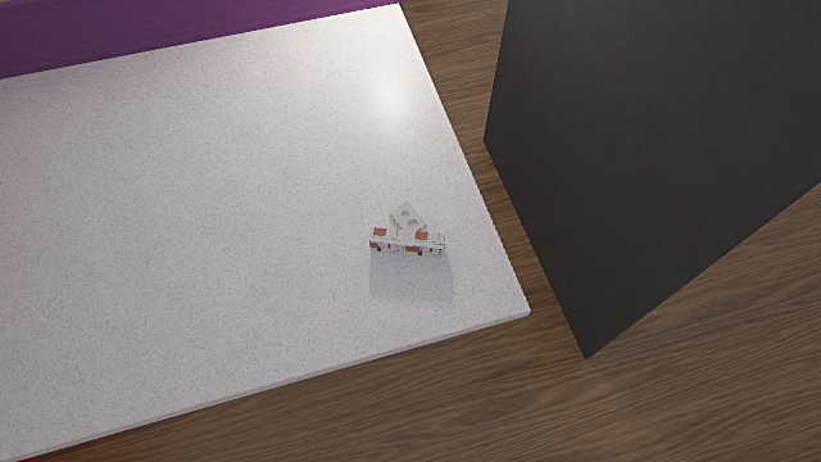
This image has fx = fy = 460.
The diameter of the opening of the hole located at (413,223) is 2.2 cm.
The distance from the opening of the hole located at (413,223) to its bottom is 0.4 cm.
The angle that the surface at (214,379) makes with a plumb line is 90°.
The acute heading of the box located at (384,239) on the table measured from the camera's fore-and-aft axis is 81°.
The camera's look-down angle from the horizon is 61°.
